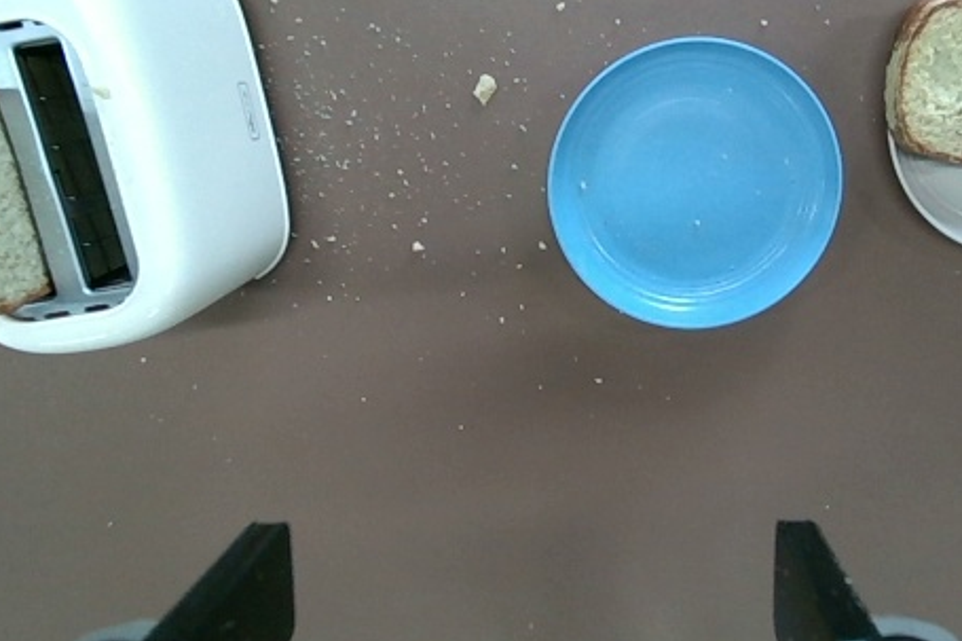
Q: which side of the image does the toaster need to move toward to line up with the gripper?
A: Right
Q: How should the gripper move laterally to line up with the blue plate at column 696, row 172: to the right or to the left?
A: Right
Q: In which vertical direction within the image would the gripper move away from the blue plate at column 696, row 172?
A: Down
Q: Will the fingertips stop short of the toaster if the gripper is pushed forward 0.1 meters?
A: Yes
